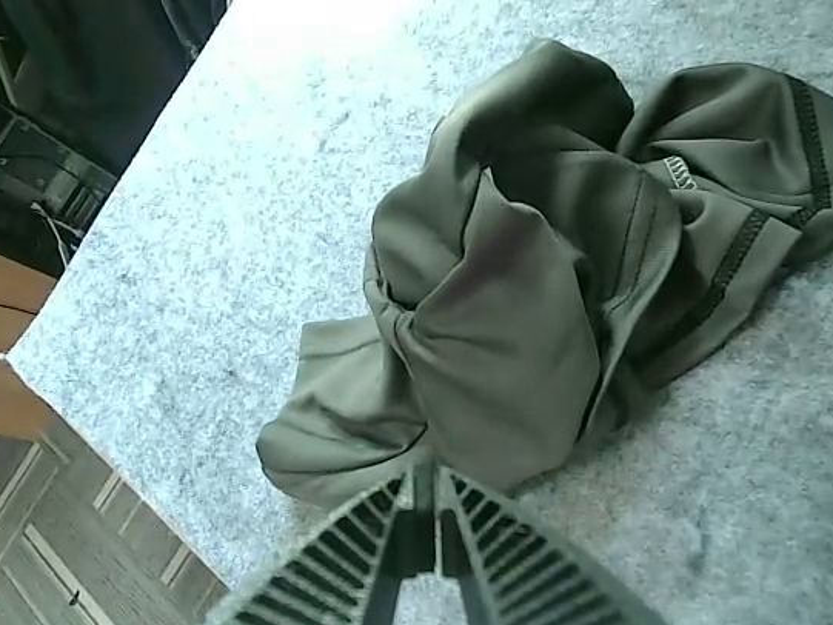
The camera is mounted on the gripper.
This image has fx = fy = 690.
[request] the depth at the olive shirt at (582, 239)? Report lengths in cm.
[reply] About 24.2 cm
[request] The olive shirt at (582, 239) length? Report lengths in cm.
[reply] About 25.3 cm
